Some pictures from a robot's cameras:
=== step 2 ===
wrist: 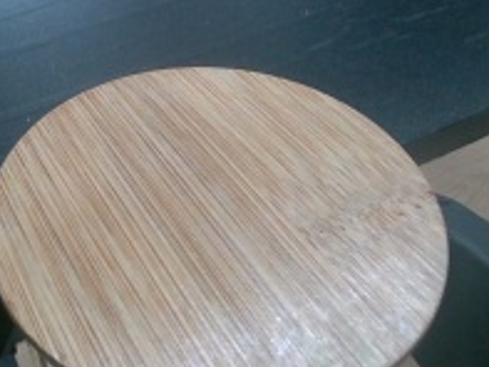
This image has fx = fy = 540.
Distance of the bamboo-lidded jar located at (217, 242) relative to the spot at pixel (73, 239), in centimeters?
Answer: around 1.7 centimetres
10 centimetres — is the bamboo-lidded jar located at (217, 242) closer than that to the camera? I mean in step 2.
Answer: yep
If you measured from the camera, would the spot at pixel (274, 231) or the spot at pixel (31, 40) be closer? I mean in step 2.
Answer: the spot at pixel (274, 231)
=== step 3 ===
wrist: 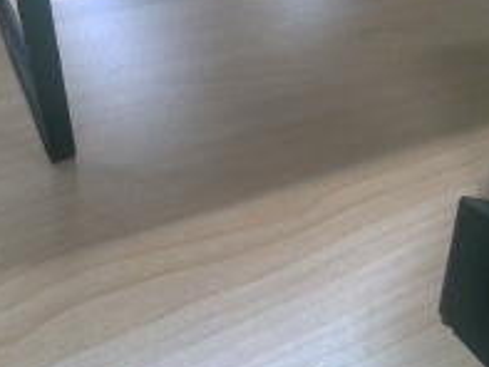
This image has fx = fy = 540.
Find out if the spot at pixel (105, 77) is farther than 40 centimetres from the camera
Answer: nope
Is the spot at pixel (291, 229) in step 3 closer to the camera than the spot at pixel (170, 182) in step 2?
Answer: nope
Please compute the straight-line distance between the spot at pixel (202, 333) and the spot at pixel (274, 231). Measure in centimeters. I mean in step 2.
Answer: around 1.6 centimetres
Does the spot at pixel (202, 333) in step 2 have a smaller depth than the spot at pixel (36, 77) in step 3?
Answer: yep
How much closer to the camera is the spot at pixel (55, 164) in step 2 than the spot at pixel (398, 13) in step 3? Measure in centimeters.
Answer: 31.2 centimetres
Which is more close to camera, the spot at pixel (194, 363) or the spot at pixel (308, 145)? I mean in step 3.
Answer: the spot at pixel (194, 363)
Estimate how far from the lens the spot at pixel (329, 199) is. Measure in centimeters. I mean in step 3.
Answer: around 25.6 centimetres
